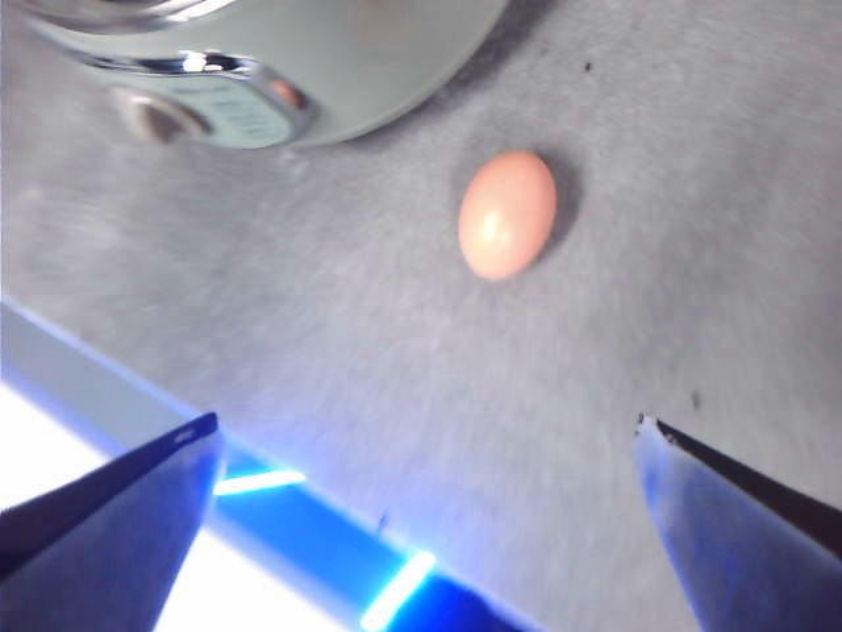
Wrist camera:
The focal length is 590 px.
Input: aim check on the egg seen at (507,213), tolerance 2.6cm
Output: nope
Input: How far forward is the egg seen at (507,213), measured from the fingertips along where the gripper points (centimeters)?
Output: 14.7
